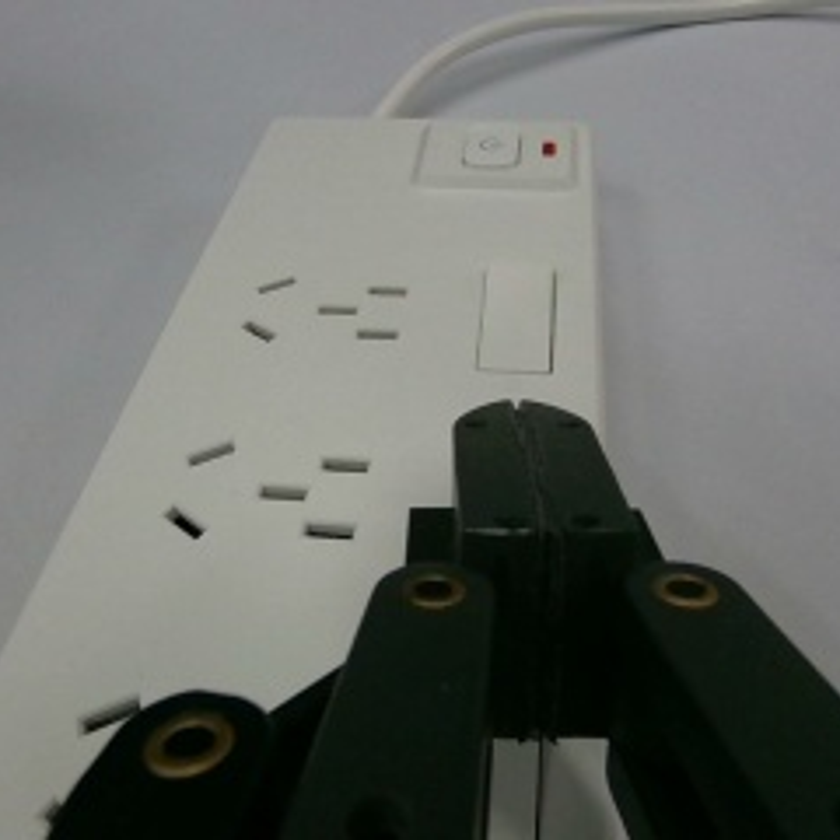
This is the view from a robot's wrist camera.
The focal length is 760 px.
From the camera's view, which side of the switch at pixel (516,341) faces away from the power strip, right or left, so a sideways reach there won't hit the power strip?

right

A sideways reach starts at the switch and ends at the power strip. Which image direction is that, right or left?

left

